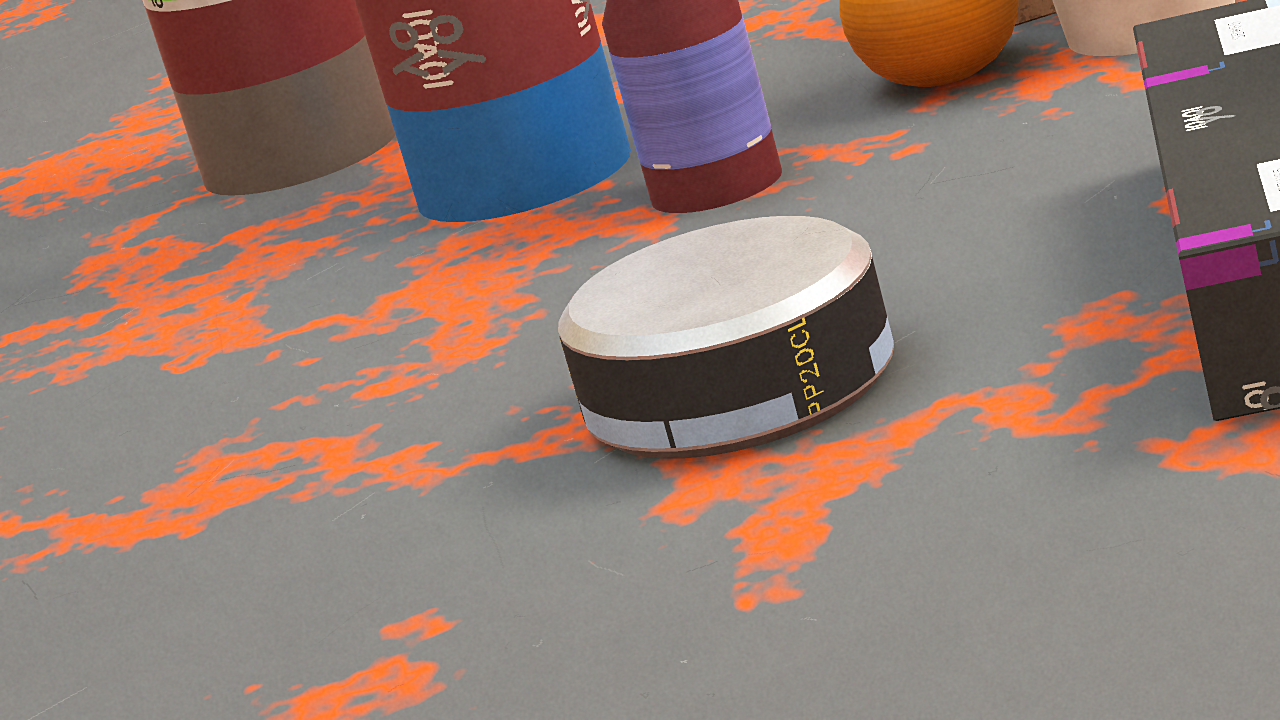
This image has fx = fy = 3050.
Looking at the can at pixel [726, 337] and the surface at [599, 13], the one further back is the surface at [599, 13].
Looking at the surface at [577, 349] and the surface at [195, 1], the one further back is the surface at [195, 1].
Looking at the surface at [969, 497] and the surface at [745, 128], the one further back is the surface at [745, 128].
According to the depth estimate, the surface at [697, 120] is 0.954 m from the camera.
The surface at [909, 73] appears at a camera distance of 1.005 m.
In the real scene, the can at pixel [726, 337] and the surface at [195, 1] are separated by 0.397 m, point to point.
